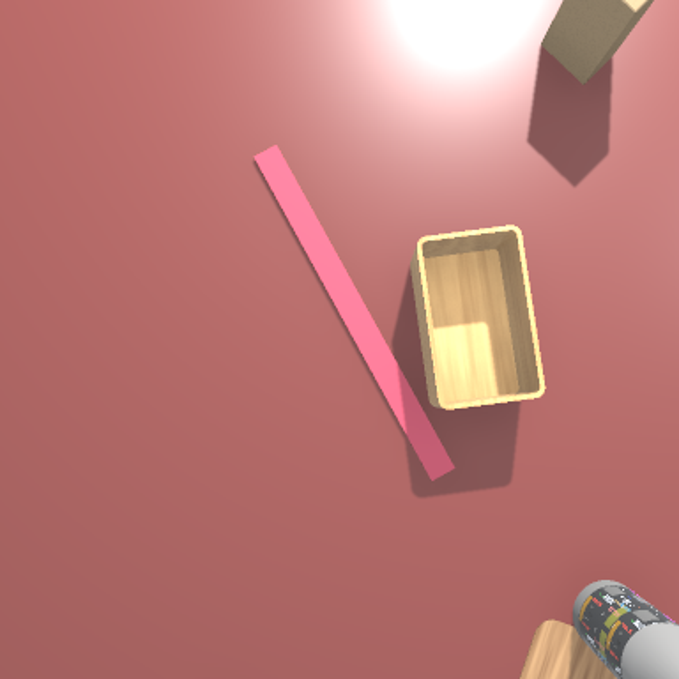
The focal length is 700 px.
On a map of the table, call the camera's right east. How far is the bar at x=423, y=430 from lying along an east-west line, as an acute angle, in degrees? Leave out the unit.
61

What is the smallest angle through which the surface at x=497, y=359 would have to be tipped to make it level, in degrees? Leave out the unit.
0

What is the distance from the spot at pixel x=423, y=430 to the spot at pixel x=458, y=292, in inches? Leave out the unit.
4

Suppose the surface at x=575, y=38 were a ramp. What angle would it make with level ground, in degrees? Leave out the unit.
90

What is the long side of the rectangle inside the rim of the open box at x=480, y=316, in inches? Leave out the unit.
4

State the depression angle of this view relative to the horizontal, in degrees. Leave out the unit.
85

